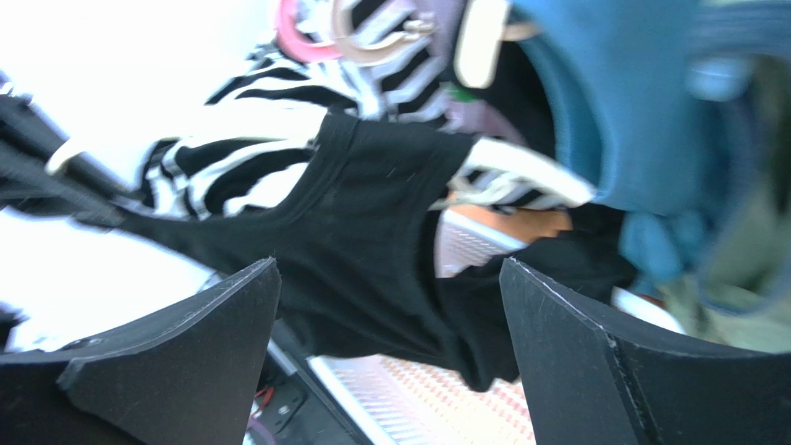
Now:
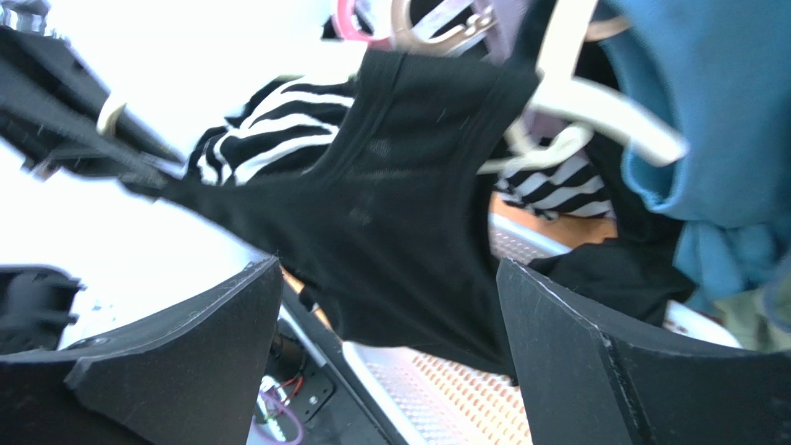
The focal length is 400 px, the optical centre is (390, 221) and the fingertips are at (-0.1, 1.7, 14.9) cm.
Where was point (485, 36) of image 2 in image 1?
[428, 43]
